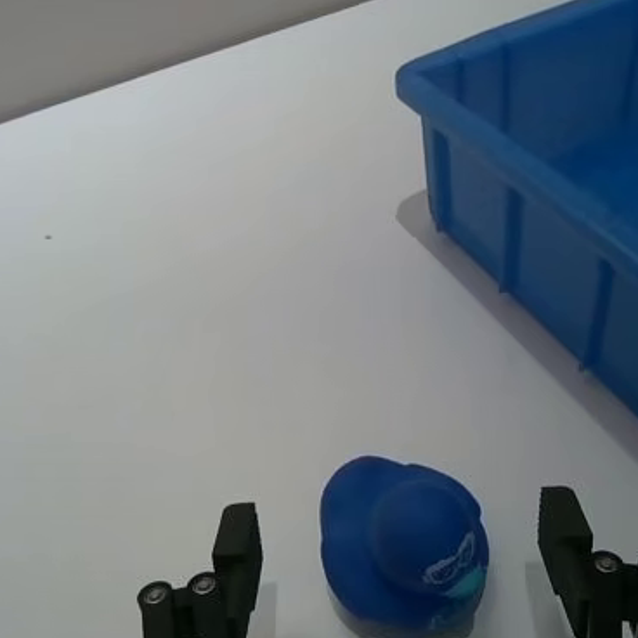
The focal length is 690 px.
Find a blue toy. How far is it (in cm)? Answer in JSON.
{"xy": [403, 536], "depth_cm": 16.2}
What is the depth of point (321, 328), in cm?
25.1
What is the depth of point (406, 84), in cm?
23.4
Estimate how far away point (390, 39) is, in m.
0.424
